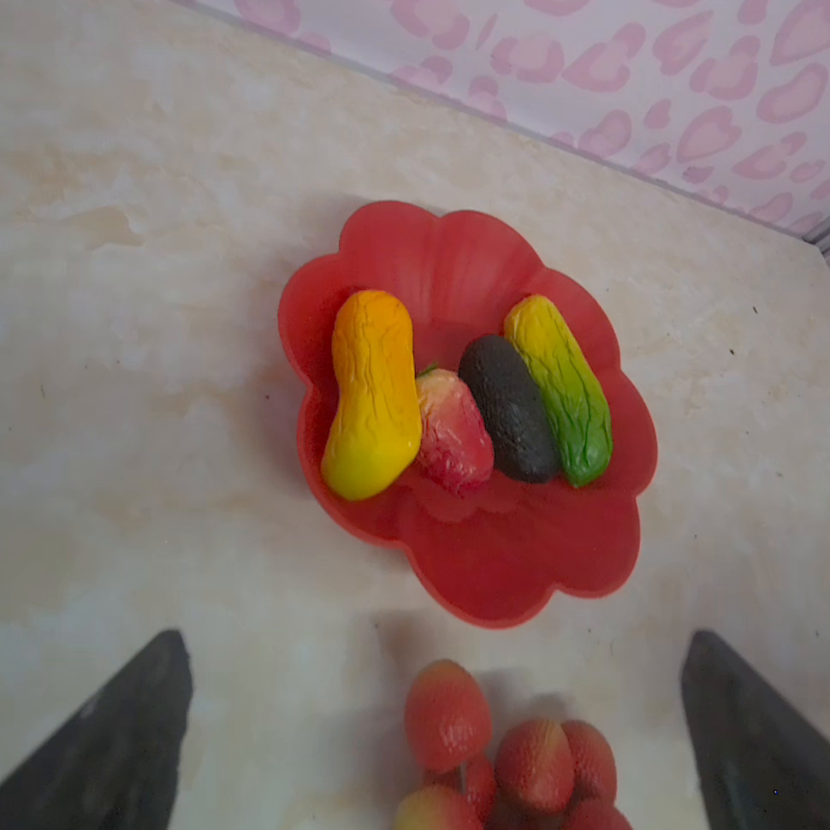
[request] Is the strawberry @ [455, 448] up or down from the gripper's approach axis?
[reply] For pointing at the strawberry @ [455, 448], the required vertical shift in the gripper's frame is down.
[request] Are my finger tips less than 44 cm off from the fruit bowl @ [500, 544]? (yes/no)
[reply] Yes
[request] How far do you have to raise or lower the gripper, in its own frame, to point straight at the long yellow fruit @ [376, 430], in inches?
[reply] For the arm to point straight at the long yellow fruit @ [376, 430], its up/down shift in the gripper's frame is 2.9 in down.
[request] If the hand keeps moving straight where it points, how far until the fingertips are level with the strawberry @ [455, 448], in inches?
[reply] Around 7.8 in forward.
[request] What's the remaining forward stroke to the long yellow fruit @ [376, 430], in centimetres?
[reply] The long yellow fruit @ [376, 430] is 16.5 cm ahead.
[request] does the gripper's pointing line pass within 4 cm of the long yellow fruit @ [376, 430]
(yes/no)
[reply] No
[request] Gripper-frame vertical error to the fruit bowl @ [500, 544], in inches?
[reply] The gripper's vertical error to the fruit bowl @ [500, 544], expressed in its own frame, is 6.5 in down.
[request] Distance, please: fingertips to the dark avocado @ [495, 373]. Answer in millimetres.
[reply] The gap is 262 mm.
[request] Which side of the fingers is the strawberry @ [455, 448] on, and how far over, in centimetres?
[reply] It comes to 1.3 cm right.
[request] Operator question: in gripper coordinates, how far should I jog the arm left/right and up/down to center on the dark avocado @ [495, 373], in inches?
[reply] The alignment correction needed for the dark avocado @ [495, 373] in the gripper frame is 1.5 in right and 3.6 in down.
